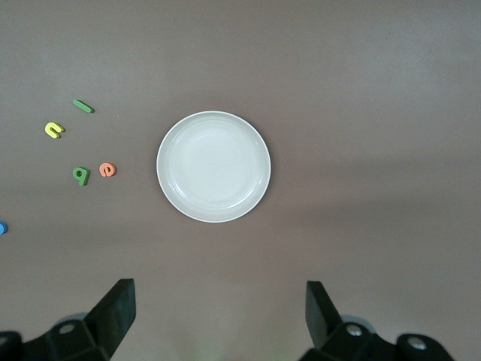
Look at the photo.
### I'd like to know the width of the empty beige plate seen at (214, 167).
approx. 19.8 cm

